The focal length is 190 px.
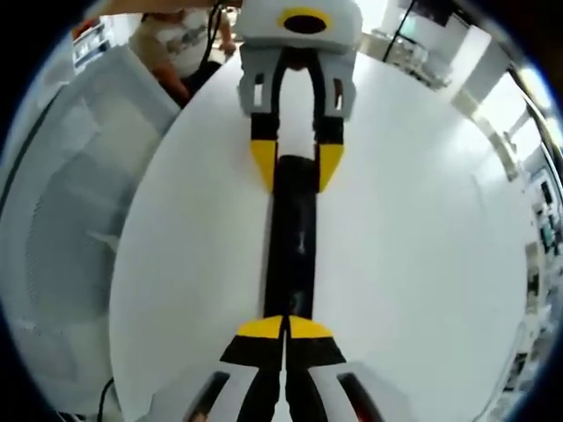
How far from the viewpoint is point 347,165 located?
19.1 centimetres

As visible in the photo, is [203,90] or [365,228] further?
[203,90]

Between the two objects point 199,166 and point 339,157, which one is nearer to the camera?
point 339,157

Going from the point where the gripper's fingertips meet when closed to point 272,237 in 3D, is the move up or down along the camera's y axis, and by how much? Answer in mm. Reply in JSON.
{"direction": "up", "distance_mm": 46}

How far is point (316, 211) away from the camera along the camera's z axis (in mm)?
158

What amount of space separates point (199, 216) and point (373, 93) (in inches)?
14.57

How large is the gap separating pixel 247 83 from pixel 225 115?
10.9cm

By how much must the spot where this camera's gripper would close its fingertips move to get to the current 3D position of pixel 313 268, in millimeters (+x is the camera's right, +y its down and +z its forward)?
(12, -23, 12)

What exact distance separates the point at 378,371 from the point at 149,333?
0.224 m

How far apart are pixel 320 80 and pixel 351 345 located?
22.3cm

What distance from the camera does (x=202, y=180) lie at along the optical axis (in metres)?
0.169

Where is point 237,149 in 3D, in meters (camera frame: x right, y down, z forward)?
(-0.049, -0.082, 0.184)

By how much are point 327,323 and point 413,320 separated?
0.102m

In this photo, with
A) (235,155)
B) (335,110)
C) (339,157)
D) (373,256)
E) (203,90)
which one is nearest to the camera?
(335,110)

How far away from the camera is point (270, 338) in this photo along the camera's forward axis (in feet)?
0.250

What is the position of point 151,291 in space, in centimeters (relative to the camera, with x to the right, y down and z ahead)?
(-12.0, 5.9, 13.1)

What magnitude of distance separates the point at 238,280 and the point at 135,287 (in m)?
0.108

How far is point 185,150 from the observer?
17.9cm

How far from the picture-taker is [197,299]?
135 mm

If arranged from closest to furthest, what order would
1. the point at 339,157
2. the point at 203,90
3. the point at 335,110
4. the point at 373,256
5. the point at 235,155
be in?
the point at 335,110 < the point at 339,157 < the point at 373,256 < the point at 235,155 < the point at 203,90

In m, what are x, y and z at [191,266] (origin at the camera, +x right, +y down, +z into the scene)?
(-0.079, 0.034, 0.143)

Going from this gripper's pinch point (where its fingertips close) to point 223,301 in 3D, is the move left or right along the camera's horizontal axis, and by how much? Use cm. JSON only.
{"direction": "left", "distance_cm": 6.0}

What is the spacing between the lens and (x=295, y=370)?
5.3 centimetres

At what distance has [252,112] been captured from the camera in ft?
0.401

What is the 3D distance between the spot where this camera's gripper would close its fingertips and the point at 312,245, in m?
0.045

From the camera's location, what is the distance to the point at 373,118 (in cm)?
23.0
